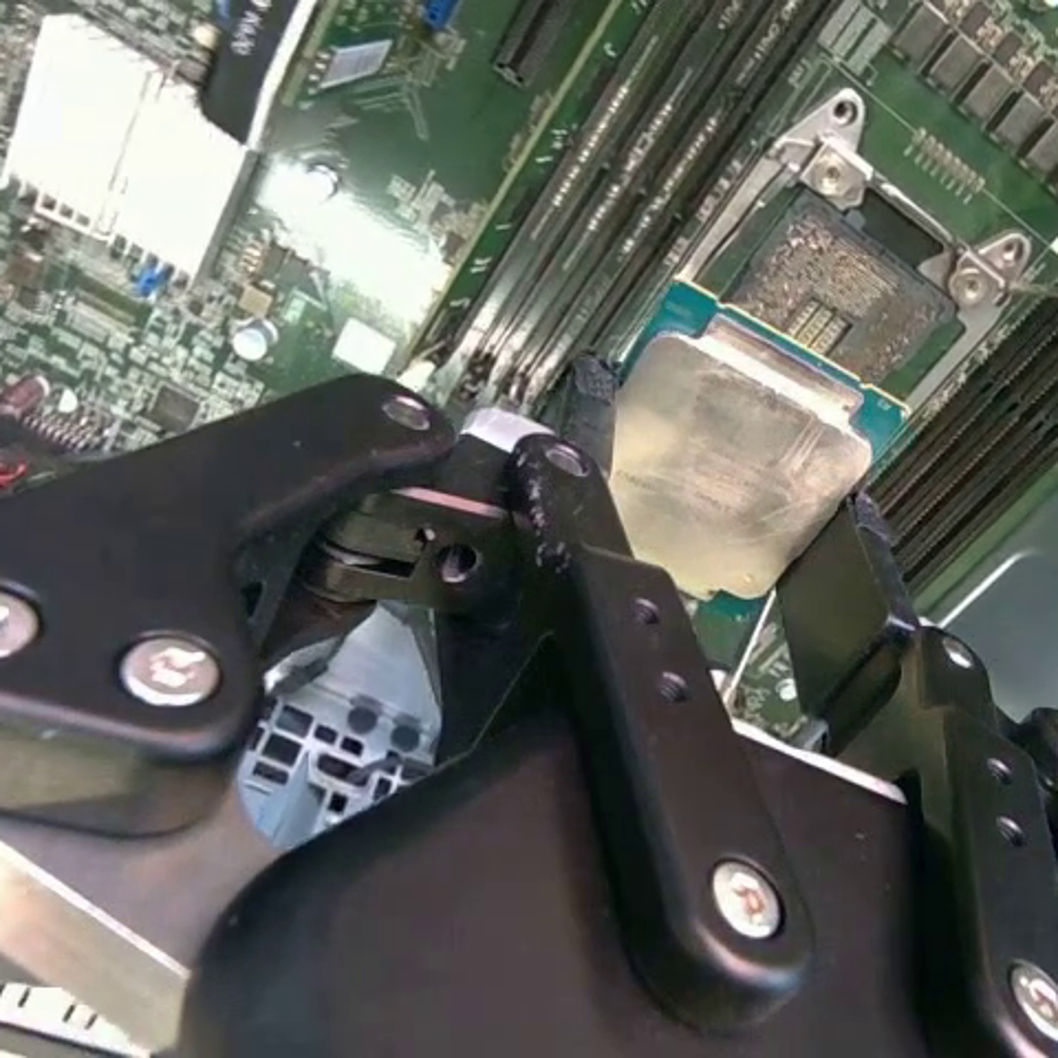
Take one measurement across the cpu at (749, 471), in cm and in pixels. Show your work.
True size ≈ 4.2 cm
Opposite edges: (617, 394), (828, 517)
Size in the image = sqrt((828 - 617)^2 + (517 - 394)^2) = 244 px
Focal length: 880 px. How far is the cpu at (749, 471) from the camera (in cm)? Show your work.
Distance from the camera = focal length * true size / size in the image = 880 * 4.2 / 244 = 15.1 cm
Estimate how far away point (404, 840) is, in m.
0.061
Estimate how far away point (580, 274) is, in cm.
21.8
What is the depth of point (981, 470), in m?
0.249
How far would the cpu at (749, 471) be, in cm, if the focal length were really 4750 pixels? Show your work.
Distance from the camera = focal length * true size / size in the image = 4750 * 4.2 / 244 = 81.8 cm
